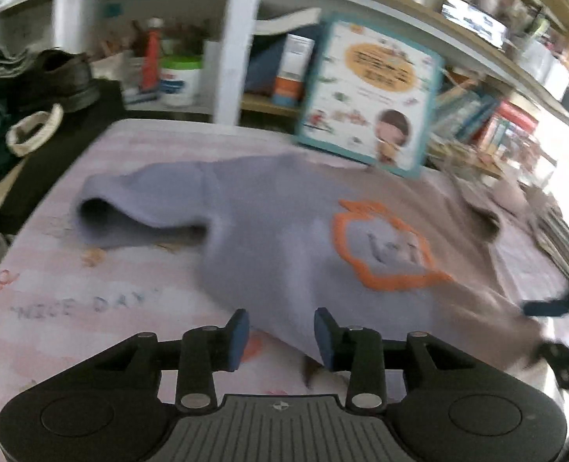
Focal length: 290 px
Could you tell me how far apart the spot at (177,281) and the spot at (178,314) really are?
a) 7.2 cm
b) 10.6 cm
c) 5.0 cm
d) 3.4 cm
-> d)
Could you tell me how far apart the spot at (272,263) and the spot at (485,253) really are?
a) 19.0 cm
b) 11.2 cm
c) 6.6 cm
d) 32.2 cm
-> d)
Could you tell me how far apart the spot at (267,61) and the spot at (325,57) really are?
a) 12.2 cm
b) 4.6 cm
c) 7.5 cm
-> a)
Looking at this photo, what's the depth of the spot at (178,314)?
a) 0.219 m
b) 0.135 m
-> a)
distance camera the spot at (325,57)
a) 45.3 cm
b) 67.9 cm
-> a)
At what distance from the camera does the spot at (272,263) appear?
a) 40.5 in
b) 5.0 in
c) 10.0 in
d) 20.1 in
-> c)
